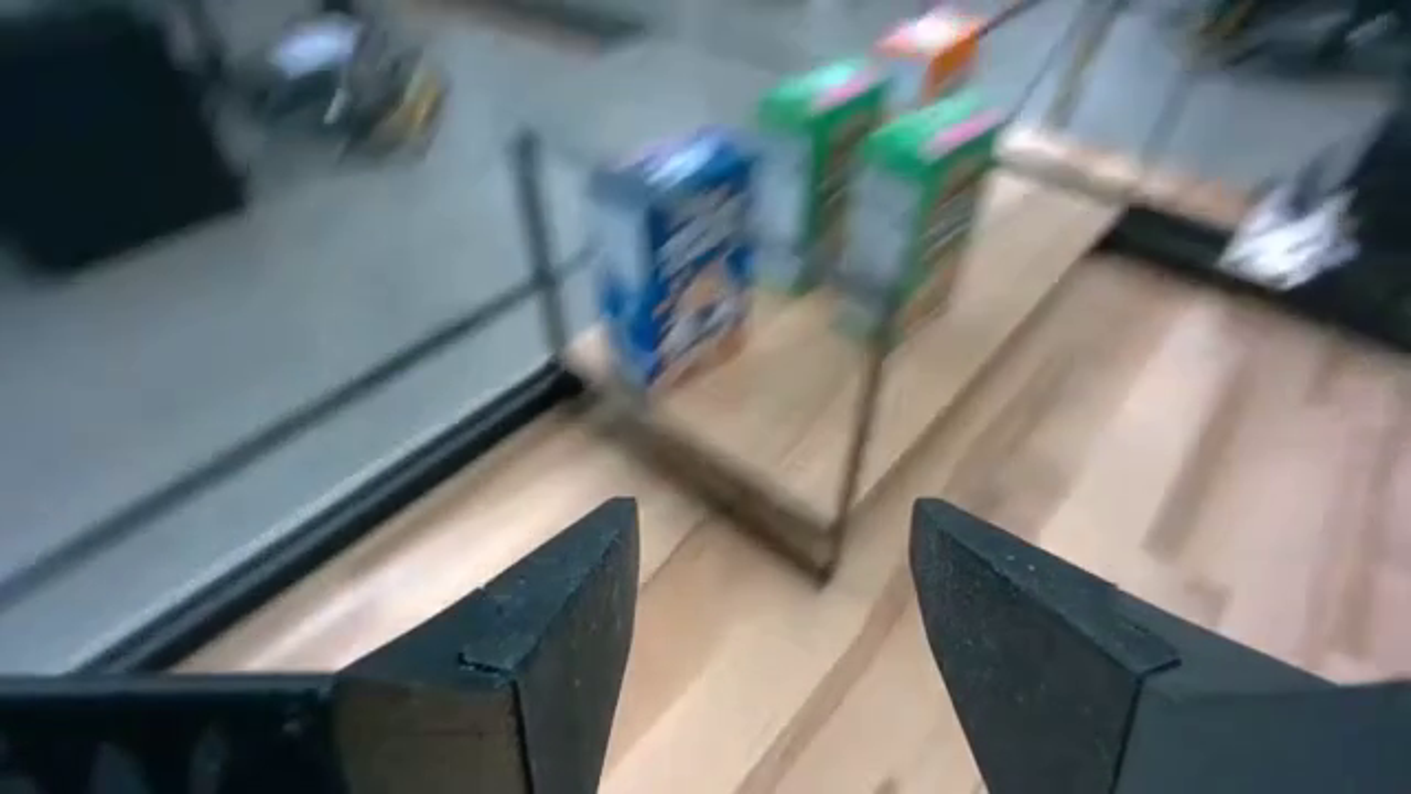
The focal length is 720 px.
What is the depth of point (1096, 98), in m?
2.808
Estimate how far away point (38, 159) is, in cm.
179.8
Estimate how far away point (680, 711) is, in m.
0.319
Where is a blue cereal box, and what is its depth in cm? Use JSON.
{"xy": [673, 250], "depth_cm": 33.6}
